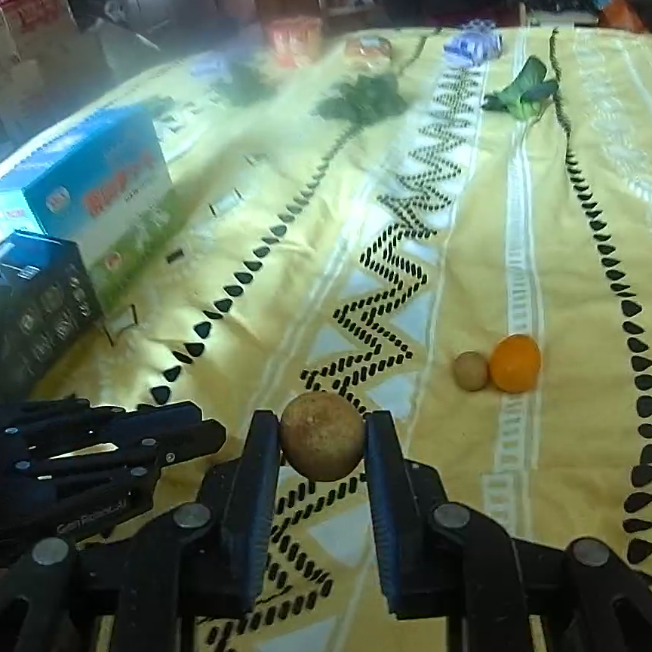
(1) Which side of the orange at <515, 364>, right or left from the camera's view, can a gripper come in from sideways with no risk of bumping the rough brown round fruit at <323, 438>?
A) right B) left
Solution: A
(2) Suppose the right side of the image were blacked out. Would the part of the blue carton at <96, 192> be hidden?
A) no B) yes
Solution: A
(3) Suppose a toy car drives from the black crate at <51, 298> straight to the photo's right side. Does it have to cross the middle of the photo?
A) yes B) no
Solution: A
(4) A rope from the camera is just long enough to reach the orange at <515, 364>. Would it reach the rough brown round fruit at <323, 438> too?
A) yes B) no
Solution: A
